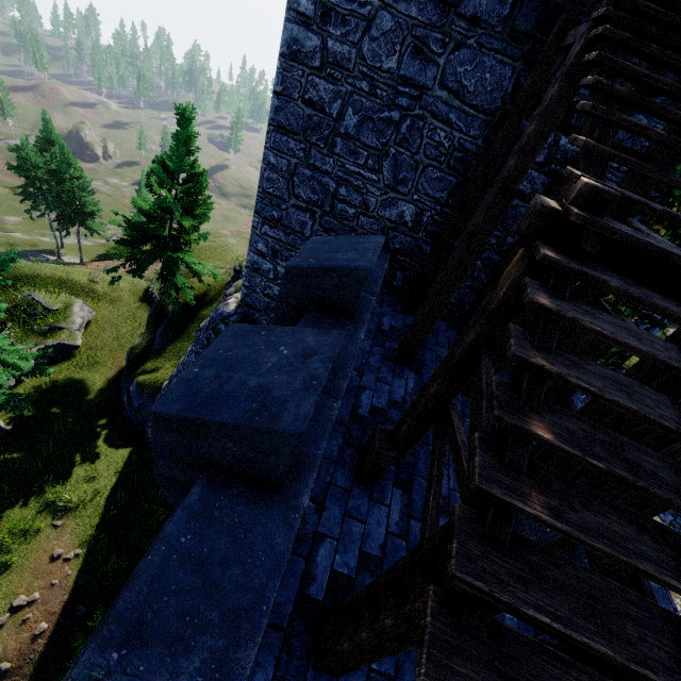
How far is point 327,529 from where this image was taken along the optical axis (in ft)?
13.0

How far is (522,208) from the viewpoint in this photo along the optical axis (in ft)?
22.5

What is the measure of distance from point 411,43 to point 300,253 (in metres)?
4.40

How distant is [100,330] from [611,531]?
23092 mm

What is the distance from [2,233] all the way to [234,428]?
202 ft

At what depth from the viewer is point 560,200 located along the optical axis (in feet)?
8.18

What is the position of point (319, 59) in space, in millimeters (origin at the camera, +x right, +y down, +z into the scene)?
(-404, -5479, 6629)

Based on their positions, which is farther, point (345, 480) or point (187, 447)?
point (345, 480)

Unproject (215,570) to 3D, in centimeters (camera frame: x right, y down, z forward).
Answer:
(-92, 170, 251)

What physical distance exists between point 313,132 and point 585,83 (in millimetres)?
5698

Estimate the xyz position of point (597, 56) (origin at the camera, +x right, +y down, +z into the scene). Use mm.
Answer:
(2210, -2438, 2928)

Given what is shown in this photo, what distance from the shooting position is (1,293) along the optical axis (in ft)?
60.3

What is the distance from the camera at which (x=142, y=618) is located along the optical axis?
2.20m

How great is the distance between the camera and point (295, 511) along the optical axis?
9.82ft

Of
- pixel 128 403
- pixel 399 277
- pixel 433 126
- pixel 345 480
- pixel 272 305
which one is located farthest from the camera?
pixel 128 403

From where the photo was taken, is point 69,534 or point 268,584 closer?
point 268,584

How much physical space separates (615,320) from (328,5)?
7.41 metres

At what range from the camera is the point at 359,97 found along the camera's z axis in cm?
676

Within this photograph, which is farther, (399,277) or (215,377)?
(399,277)

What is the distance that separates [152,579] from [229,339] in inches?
79.9

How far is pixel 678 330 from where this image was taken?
9.11ft

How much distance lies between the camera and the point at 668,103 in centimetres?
546

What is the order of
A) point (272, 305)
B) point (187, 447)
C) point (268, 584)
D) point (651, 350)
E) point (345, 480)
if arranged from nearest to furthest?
point (651, 350) → point (268, 584) → point (187, 447) → point (345, 480) → point (272, 305)
